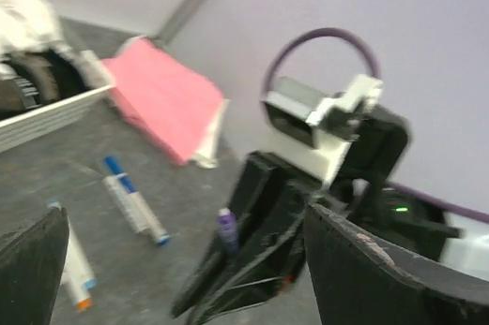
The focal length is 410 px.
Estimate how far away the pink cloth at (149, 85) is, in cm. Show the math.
True size ≈ 20.2 cm
Edges: (117, 57), (205, 133)
Apparent size = √((205 - 117)² + (133 - 57)²) = 116 px
Distance = focal length × true size / apparent size = 410 × 20.2 / 116 = 71.4 cm
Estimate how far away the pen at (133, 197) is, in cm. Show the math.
True size ≈ 14.2 cm
Edges: (106, 157), (165, 243)
Apparent size = √((165 - 106)² + (243 - 157)²) = 104 px
Distance = focal length × true size / apparent size = 410 × 14.2 / 104 = 56.0 cm
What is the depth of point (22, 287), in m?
0.107
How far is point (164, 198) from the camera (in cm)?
60.3
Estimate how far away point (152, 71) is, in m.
0.732
